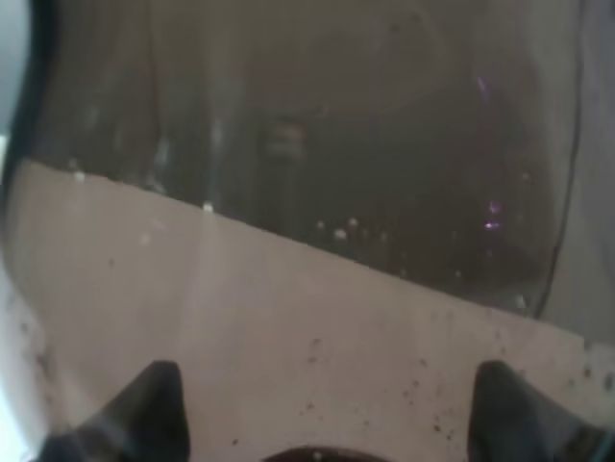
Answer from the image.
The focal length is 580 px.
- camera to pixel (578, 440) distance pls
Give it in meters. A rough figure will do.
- Approx. 0.09 m
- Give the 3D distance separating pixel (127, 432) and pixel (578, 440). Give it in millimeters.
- Approx. 67 mm
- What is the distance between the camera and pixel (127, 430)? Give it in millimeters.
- Approx. 90 mm
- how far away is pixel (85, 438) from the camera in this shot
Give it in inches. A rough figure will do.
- Approx. 4 in
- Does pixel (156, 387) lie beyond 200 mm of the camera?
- No
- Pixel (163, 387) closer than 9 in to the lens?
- Yes
